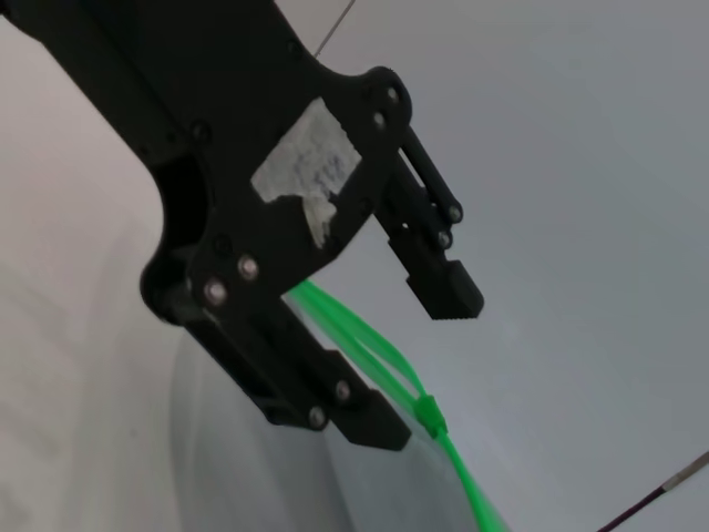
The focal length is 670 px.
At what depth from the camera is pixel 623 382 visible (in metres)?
0.404

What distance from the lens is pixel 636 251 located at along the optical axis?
40.6 cm

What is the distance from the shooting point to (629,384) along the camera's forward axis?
0.402 meters

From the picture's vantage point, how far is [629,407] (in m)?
0.401

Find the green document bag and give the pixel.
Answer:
(250, 471)

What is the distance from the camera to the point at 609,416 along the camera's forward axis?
0.407m

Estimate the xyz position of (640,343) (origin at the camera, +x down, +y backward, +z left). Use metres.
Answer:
(0.045, -0.400, -0.165)

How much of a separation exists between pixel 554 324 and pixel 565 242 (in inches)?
2.11

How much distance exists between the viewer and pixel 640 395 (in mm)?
397

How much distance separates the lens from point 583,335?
0.422m

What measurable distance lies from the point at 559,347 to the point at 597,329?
0.027 metres

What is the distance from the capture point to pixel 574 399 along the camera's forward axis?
1.385 feet

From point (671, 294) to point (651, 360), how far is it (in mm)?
40

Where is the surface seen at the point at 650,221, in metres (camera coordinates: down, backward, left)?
(-0.028, -0.402, -0.172)
